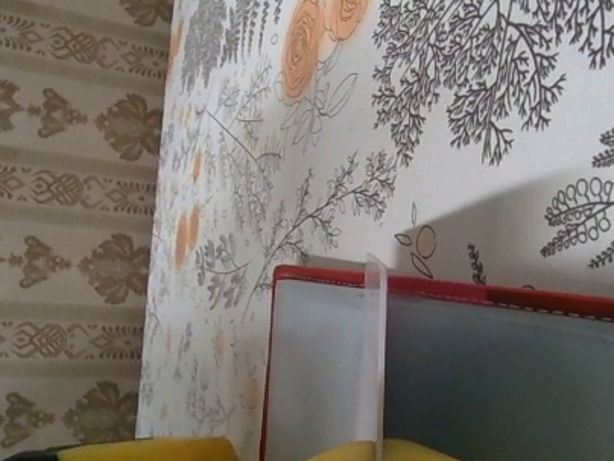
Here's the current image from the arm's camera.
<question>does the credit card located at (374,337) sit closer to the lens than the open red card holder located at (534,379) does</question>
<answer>no</answer>
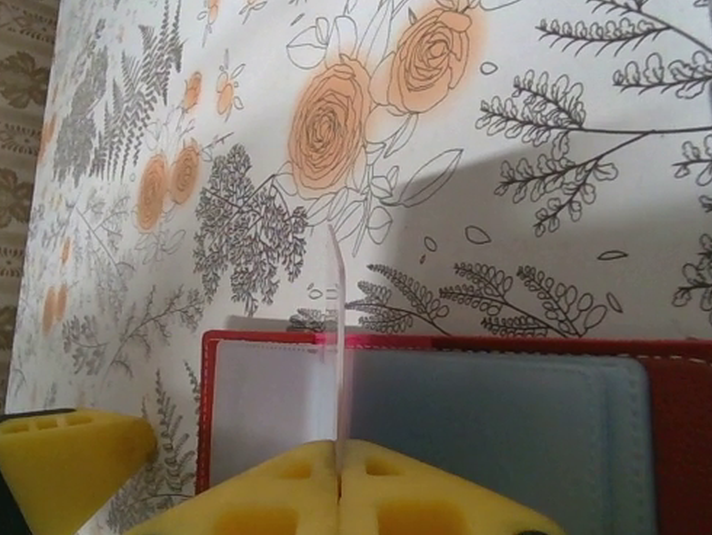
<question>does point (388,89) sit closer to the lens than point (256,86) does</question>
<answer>yes</answer>
